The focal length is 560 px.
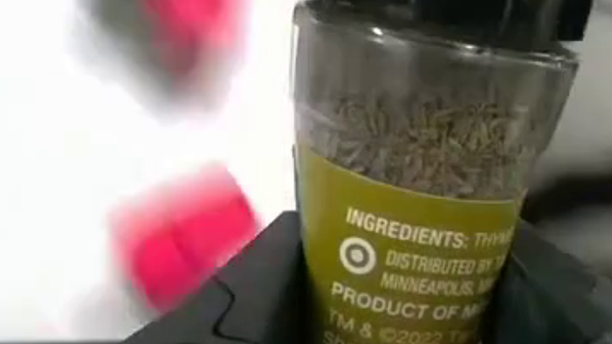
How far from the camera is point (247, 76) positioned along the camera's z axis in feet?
1.303

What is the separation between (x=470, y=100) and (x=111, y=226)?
0.314 m

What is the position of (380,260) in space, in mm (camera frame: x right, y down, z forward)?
(10, 12, 76)

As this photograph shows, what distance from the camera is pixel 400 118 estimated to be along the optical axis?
0.225ft

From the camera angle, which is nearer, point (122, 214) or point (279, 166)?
point (122, 214)

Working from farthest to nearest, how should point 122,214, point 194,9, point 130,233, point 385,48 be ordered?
point 122,214
point 194,9
point 130,233
point 385,48

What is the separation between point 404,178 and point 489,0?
0.024m

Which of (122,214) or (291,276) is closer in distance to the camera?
(291,276)

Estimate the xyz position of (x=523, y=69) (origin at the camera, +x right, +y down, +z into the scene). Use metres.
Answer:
(0.026, -0.012, 0.065)

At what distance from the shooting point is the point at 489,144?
7.0cm

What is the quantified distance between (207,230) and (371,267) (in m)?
0.209

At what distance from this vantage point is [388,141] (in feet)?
0.230

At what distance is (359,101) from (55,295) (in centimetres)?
30.8

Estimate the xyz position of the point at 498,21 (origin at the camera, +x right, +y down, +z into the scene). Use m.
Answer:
(0.023, -0.018, 0.064)

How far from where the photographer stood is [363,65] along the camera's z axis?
0.067 meters

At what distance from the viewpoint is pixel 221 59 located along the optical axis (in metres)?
0.393

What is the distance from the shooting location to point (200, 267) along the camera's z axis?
10.69 inches

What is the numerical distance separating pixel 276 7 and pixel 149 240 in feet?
0.722

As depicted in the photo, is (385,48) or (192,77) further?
(192,77)

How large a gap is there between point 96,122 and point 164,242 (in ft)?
0.405

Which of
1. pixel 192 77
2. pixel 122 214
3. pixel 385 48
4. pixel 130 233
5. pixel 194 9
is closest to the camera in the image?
pixel 385 48

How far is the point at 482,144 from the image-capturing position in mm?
69

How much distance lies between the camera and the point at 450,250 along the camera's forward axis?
0.075 meters
